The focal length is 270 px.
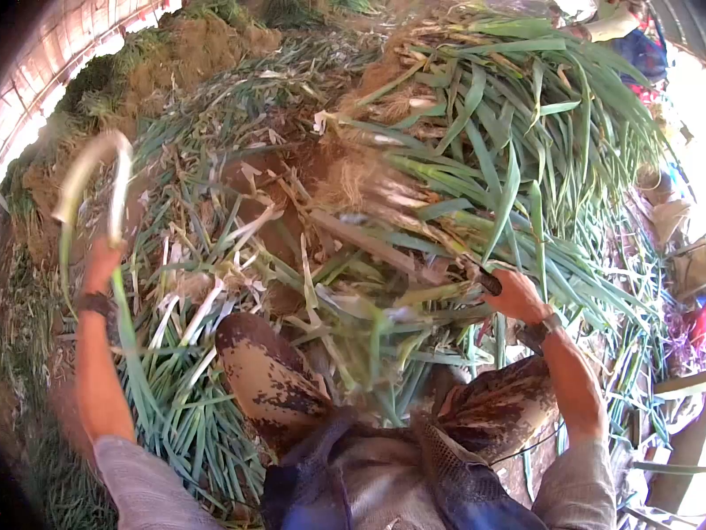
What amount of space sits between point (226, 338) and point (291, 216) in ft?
2.414

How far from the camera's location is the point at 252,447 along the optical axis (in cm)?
71.5

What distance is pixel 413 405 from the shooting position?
0.767m

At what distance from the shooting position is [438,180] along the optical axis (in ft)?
2.083

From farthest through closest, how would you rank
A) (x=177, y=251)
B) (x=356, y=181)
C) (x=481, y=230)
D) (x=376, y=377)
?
1. (x=177, y=251)
2. (x=376, y=377)
3. (x=356, y=181)
4. (x=481, y=230)

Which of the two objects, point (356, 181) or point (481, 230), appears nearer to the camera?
point (481, 230)

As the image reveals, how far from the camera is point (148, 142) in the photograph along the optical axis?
1.299 m

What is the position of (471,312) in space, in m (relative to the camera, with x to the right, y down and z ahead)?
(0.294, 0.119, 0.623)

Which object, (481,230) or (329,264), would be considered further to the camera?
(329,264)

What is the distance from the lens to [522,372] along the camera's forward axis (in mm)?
402

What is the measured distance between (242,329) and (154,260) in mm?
930

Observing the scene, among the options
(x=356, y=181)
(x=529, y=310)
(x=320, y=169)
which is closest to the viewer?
(x=529, y=310)

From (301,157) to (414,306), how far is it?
0.832 meters

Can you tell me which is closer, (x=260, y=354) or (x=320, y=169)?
(x=260, y=354)

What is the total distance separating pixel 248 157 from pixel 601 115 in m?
1.411

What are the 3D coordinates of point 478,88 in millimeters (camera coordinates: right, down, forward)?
(276, -404, 471)

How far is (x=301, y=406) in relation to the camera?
43.3 centimetres

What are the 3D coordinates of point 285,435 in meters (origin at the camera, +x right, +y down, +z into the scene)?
(-0.128, 0.307, 0.413)

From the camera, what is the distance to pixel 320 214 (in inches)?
28.57

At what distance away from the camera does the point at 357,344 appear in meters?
0.861

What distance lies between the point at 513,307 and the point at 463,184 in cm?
34.2

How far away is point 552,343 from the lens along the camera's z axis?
32.6 cm

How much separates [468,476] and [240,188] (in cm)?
127.1
